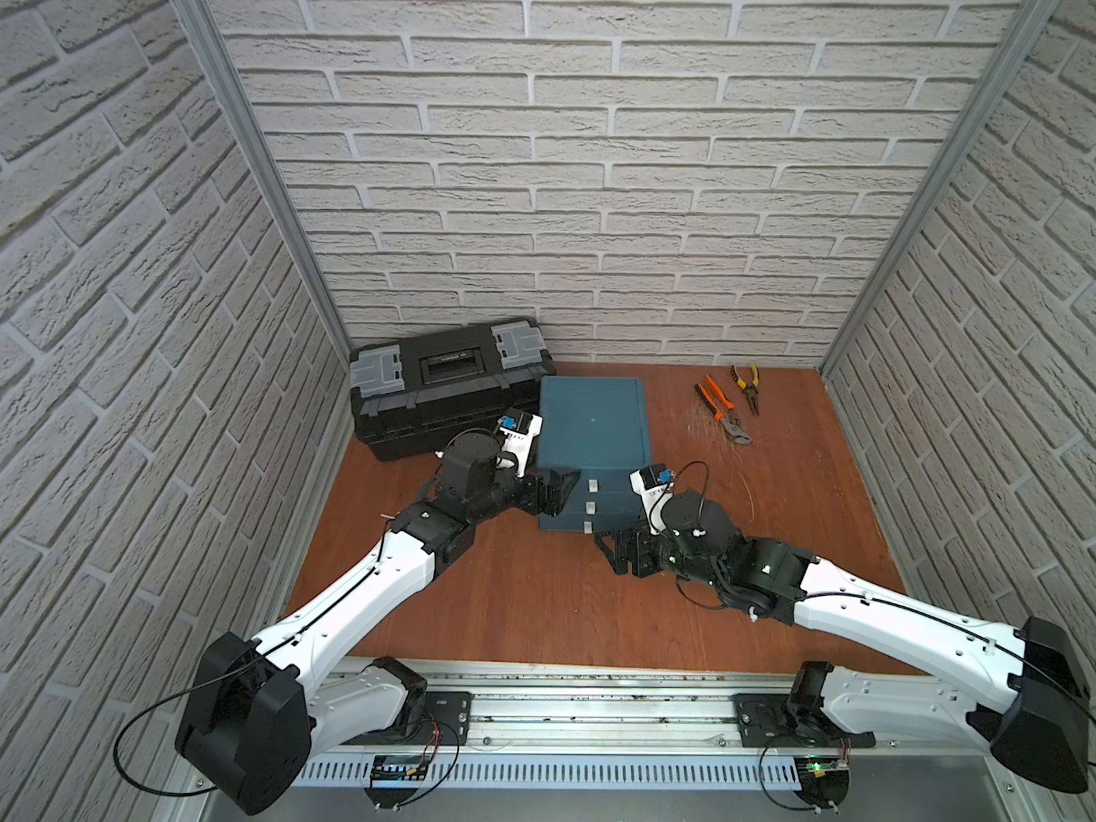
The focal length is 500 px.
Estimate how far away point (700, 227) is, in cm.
99.0
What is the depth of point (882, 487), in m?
1.060
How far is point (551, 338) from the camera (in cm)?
120.6
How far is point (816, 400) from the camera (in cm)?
118.7
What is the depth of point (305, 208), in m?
0.954
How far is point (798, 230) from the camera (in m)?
0.993
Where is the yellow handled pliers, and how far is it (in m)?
(750, 388), 1.186 m
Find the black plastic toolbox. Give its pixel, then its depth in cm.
(421, 396), 94.2 cm
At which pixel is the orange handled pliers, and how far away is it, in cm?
(725, 410), 114.9 cm
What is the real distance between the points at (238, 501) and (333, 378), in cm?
42.3
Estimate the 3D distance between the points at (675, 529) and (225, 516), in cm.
72.0
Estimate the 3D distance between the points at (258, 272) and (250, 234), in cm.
6.4
